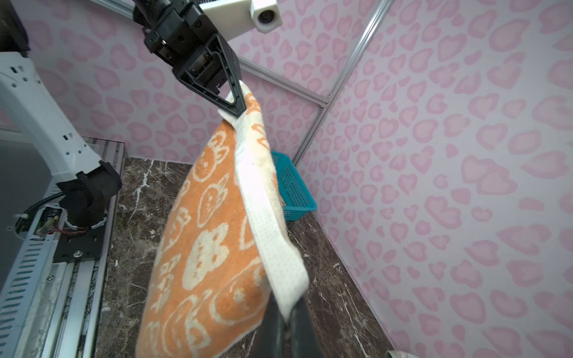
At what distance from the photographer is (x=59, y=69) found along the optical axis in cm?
52.6

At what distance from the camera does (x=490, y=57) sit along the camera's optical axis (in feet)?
1.741

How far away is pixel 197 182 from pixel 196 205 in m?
0.029

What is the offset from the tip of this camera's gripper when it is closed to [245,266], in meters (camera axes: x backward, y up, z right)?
(-0.020, 0.004, -0.021)

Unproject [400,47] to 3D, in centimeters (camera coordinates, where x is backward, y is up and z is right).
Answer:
(-71.3, 43.7, 41.0)

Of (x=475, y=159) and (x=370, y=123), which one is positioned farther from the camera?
(x=370, y=123)

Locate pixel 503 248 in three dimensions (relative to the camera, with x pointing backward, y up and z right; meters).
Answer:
(-0.481, -0.157, 0.524)

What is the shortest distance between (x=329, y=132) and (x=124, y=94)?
0.770m

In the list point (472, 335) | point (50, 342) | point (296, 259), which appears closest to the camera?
point (296, 259)

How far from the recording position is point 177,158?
819 millimetres

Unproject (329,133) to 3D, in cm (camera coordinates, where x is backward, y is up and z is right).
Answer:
(-93.9, 19.6, 20.7)

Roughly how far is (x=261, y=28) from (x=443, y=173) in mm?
621

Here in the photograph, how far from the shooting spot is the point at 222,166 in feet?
0.683

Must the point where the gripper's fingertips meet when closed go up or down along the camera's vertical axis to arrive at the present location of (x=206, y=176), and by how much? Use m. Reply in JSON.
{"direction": "up", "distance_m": 0.053}

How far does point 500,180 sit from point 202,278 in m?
0.693

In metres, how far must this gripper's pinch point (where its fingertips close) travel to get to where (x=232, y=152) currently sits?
0.144

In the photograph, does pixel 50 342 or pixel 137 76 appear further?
pixel 137 76

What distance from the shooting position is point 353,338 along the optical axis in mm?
572

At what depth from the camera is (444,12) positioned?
0.618 m

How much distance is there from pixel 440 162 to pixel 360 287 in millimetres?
481

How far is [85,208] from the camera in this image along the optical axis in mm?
399

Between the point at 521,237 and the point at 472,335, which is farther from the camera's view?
the point at 472,335

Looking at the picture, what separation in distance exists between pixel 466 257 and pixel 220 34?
0.720 meters

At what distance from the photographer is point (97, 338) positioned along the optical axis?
35.2 cm

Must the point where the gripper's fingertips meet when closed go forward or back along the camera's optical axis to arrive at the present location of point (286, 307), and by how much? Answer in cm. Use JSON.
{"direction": "back", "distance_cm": 1.9}

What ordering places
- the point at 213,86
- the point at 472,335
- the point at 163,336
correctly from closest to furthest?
the point at 163,336 → the point at 213,86 → the point at 472,335

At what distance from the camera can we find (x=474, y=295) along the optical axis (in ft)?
1.672
